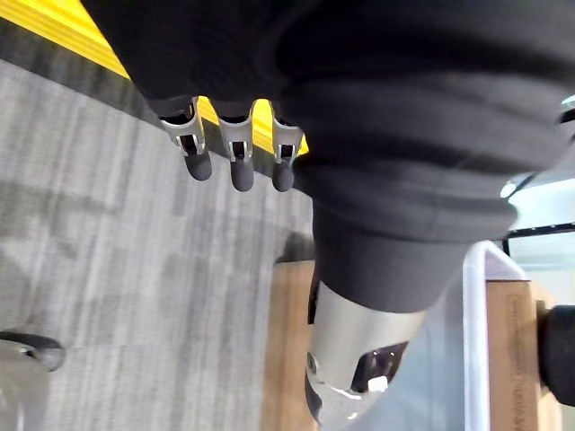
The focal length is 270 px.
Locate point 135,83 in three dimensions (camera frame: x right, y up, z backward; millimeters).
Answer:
(-45, 40, -77)

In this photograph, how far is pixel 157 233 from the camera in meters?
0.606

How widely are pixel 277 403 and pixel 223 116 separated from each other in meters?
0.764

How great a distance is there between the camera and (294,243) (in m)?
0.888

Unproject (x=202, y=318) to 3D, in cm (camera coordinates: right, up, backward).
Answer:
(-21.8, -22.4, -65.0)

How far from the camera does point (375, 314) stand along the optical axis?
65mm

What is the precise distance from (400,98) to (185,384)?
2.370ft

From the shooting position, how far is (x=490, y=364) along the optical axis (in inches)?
15.65

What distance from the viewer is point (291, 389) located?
67.6cm

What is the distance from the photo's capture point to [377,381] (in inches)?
2.96

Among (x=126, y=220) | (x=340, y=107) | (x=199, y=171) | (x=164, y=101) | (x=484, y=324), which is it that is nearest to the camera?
(x=340, y=107)

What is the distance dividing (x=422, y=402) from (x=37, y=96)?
85.7 centimetres

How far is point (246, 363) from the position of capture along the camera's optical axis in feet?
2.332

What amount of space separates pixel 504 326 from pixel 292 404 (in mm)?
500

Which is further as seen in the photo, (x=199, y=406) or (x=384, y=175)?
(x=199, y=406)

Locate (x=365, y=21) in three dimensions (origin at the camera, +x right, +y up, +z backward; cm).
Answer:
(1.1, 3.1, -4.2)

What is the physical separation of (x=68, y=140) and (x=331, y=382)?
0.653 metres

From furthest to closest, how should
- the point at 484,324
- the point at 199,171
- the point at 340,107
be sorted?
1. the point at 484,324
2. the point at 199,171
3. the point at 340,107

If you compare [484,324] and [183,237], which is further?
[183,237]

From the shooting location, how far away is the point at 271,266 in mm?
811

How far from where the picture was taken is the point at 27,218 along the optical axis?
0.466 meters

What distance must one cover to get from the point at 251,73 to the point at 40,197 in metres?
0.607
